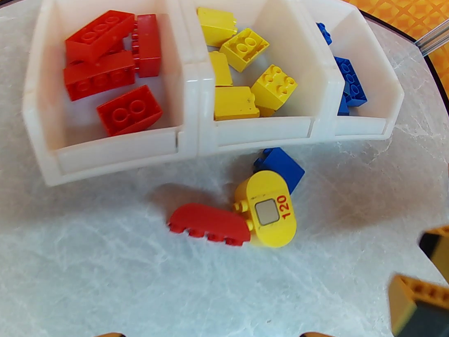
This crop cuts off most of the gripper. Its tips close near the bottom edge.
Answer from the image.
Is the arm lined up on the containers at (190, 143), give or take 17 millimetres? Yes or no?
Answer:
No.
The containers at (190, 143) — how far ahead of the fingertips along the approach axis? In millimeters, please.
Answer:
140 millimetres.
